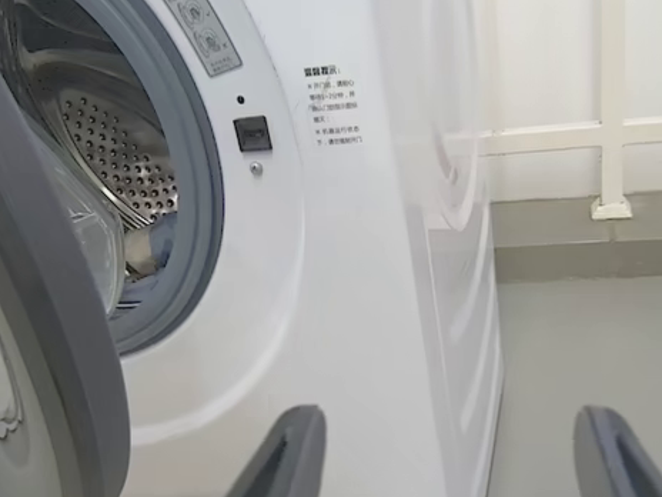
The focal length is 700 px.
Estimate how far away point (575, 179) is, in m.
1.024
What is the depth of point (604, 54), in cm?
90.8
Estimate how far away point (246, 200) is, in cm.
44.7
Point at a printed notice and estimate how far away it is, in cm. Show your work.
Location: (330, 83)
Endpoints: (328, 65), (339, 145)
Apparent size = √((339 - 328)² + (145 - 65)²) = 81 px
Actual size ≈ 4.4 cm
Distance from the camera = focal length · actual size / apparent size = 700 · 4.4 / 81 = 38.0 cm
